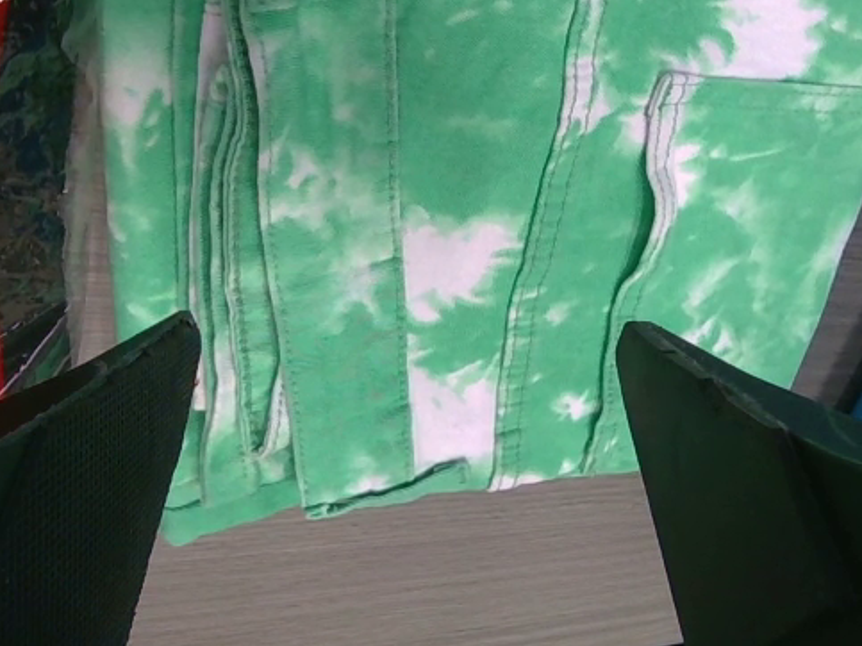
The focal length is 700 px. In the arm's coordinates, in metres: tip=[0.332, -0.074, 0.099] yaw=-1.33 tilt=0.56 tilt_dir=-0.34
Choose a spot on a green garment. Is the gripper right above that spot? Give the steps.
Green garment: pixel (470, 88)
Going straight down, the gripper lands at: (346, 223)
Gap right in the image ≈ 0.035 m
Gap up in the image ≈ 0.038 m
Image right, in the arm's axes = (cos(yaw), sin(yaw)) = (cos(-1.33), sin(-1.33)) = (0.238, -0.971)
Image up, in the arm's axes = (-sin(yaw), cos(yaw)) = (0.971, 0.238)
Move = gap right * image right + gap up * image up = 0.035 * (0.238, -0.971) + 0.038 * (0.971, 0.238) = (0.045, -0.025) m
New position = tip + move = (0.332, -0.074) + (0.045, -0.025) = (0.377, -0.099) m
Distance to move = sqrt(0.045^2 + (-0.025)^2) = 0.051 m
Lined up (within 0.02 m)? 0.051 >= 0.02, so no
